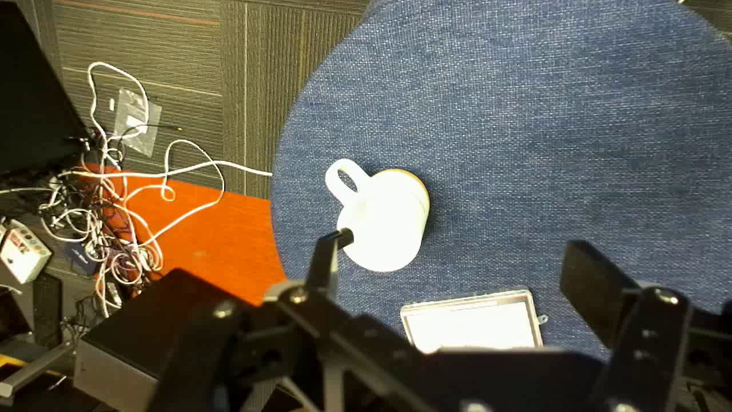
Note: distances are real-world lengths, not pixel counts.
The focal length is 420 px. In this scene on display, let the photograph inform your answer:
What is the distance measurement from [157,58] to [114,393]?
1.11m

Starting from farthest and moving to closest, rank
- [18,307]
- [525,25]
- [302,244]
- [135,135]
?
[18,307] > [135,135] > [302,244] > [525,25]

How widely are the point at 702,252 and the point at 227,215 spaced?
4.725ft

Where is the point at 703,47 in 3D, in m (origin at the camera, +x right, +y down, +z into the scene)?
(0.323, -0.154, 0.407)

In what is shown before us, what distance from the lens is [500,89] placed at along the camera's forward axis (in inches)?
18.21

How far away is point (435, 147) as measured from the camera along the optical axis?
503 millimetres

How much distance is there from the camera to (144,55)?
4.634 ft

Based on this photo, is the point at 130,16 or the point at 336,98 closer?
the point at 336,98

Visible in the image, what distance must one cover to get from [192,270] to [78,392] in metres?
0.80

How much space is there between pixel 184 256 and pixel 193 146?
0.49 m

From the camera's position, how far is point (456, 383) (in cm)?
7.7

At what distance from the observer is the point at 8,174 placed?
1356 millimetres

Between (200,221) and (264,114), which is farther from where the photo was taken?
(200,221)

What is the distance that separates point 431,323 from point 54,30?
166.8 cm

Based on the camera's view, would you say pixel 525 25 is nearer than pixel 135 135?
Yes

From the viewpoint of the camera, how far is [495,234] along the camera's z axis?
0.53 meters

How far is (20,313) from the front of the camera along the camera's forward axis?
7.245 ft

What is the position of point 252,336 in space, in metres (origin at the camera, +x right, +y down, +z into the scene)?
(-0.030, 0.034, 0.109)

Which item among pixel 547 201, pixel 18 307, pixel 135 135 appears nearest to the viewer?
pixel 547 201

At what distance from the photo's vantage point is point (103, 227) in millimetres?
1752

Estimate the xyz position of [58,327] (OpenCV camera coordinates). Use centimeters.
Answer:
(-157.3, 61.2, 212.6)

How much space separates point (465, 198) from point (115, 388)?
1.39 m

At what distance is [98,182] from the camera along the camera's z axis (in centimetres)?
167.1
